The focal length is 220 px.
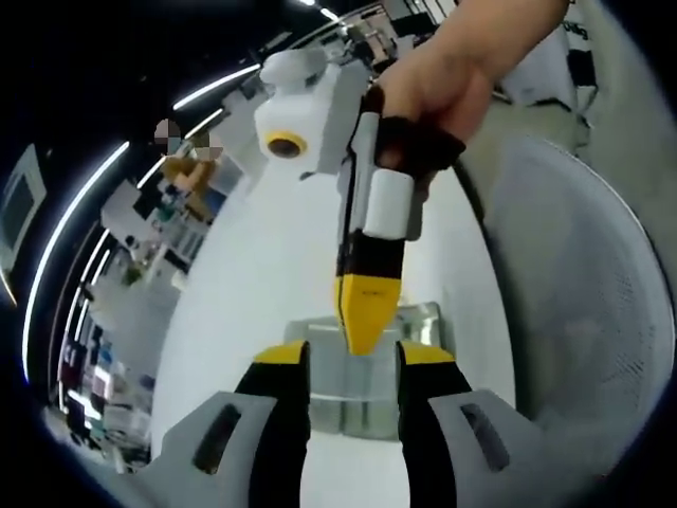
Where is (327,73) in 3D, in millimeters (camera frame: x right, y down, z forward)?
(-13, -103, 104)

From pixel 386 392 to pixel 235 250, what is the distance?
685 millimetres

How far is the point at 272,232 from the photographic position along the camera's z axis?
64.2 centimetres

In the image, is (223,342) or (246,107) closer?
(223,342)

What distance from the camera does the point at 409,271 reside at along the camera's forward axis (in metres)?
0.34

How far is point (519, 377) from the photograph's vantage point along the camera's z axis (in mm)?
180

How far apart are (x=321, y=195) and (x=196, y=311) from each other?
61.1 cm

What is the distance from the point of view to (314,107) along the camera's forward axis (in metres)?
0.11

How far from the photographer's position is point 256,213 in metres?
0.81

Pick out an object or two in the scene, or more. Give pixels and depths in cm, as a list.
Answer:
- box [354, 397]: 23.2 cm

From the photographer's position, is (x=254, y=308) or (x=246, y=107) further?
(x=246, y=107)

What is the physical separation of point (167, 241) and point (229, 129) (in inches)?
81.48

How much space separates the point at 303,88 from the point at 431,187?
358 mm

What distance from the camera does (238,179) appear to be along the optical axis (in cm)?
139.9

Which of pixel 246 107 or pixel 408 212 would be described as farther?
pixel 246 107

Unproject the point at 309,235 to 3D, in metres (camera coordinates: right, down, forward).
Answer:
(-0.093, -0.026, 0.526)

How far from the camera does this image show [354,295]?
0.358 ft

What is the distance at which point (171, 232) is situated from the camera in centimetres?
220.3
